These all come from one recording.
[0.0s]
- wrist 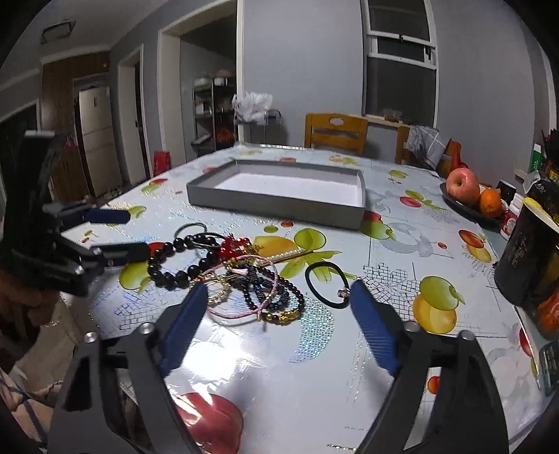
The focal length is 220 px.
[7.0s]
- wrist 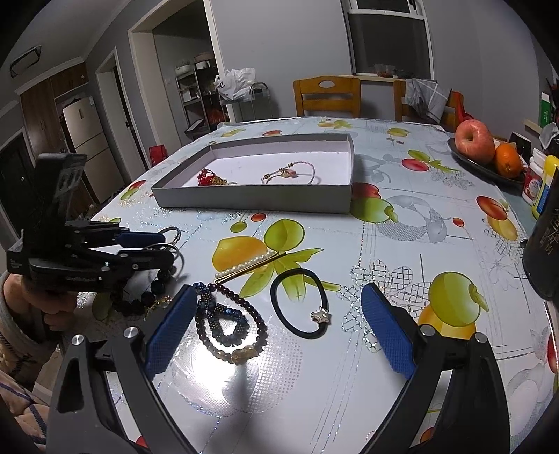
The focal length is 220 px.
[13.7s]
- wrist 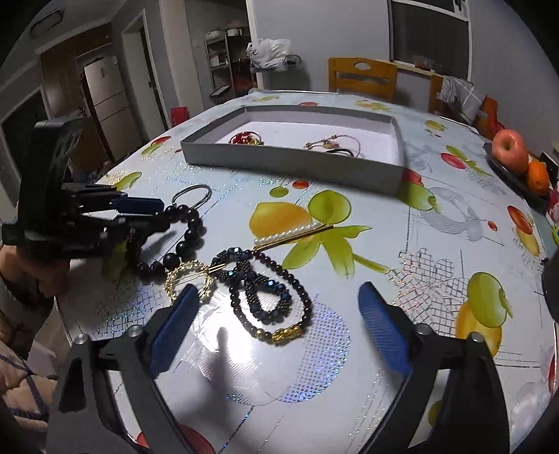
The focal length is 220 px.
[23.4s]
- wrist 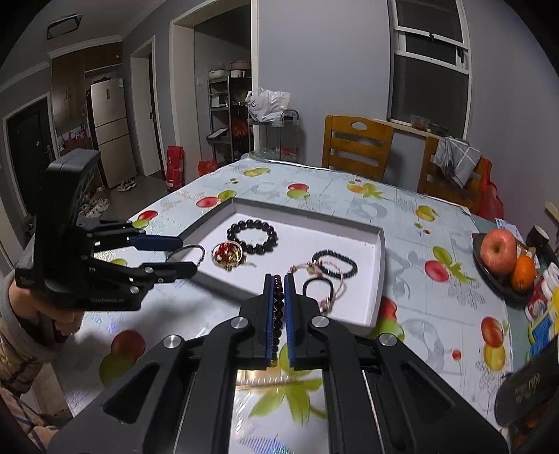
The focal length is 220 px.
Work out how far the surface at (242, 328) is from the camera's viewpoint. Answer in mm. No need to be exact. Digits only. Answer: 75
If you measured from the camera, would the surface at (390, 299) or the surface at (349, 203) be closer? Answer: surface at (390, 299)
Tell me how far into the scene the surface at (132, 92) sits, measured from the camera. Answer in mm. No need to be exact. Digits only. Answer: 2156
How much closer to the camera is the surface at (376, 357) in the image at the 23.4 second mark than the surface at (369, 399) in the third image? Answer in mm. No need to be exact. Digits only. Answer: 23
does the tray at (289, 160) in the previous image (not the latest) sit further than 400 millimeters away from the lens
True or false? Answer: false
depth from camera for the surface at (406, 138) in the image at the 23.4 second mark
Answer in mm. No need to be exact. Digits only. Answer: 1031
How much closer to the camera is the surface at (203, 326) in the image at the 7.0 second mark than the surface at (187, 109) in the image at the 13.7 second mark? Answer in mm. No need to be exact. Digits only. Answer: 1806
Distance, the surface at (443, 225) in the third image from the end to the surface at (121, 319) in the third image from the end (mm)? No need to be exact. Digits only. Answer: 355
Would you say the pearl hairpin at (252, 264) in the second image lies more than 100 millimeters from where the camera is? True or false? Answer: true
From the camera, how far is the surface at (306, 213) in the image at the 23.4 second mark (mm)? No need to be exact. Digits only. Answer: 377
